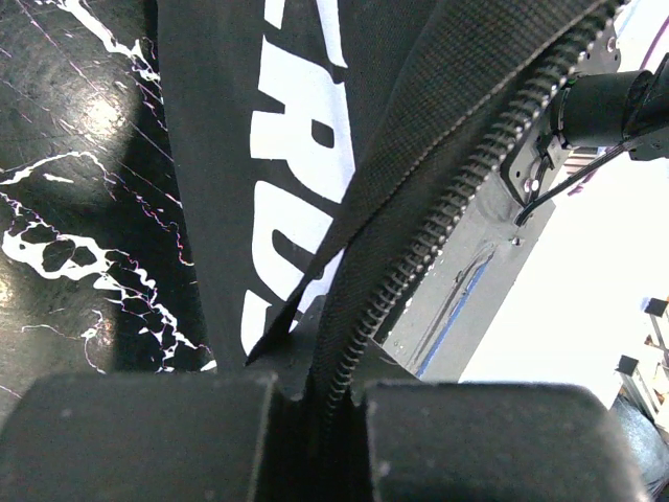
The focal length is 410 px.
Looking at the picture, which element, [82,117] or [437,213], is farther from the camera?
[82,117]

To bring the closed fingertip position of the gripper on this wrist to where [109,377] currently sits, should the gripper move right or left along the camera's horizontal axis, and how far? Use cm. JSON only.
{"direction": "left", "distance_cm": 1.7}

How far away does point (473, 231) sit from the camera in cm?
36.0

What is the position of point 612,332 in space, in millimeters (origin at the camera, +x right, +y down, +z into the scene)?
(412, 115, 601)

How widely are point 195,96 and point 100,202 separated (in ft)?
0.225

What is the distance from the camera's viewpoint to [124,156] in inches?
7.72

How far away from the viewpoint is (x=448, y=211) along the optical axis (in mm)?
63

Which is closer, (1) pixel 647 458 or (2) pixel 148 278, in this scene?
(2) pixel 148 278

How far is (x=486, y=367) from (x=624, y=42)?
1.254ft

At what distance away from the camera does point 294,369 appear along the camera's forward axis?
0.082m

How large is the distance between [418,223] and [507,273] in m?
0.373

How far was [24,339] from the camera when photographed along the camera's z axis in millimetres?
191

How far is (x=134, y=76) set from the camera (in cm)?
19.0

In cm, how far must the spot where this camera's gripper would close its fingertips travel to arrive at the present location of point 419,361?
23.8

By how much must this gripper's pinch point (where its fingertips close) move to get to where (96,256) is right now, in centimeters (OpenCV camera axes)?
(-11.6, -1.8, 5.0)

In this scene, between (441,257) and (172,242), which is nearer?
(172,242)

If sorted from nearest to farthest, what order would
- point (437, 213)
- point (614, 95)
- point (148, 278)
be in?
point (437, 213) < point (148, 278) < point (614, 95)

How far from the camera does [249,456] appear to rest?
0.032 metres

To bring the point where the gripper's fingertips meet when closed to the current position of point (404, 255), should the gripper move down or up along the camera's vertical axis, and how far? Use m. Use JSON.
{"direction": "up", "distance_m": 0.019}

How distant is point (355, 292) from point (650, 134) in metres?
0.346

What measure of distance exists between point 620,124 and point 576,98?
4.5 centimetres

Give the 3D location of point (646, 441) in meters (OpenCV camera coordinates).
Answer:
(0.547, 0.329, 0.710)

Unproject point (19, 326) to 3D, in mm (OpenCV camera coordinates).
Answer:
(-148, 34, 188)

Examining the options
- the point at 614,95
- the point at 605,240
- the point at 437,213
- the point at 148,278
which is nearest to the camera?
the point at 437,213

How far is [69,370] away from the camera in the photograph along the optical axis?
8.05 inches

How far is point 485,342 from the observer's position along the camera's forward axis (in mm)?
410

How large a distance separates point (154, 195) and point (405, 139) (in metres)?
0.175
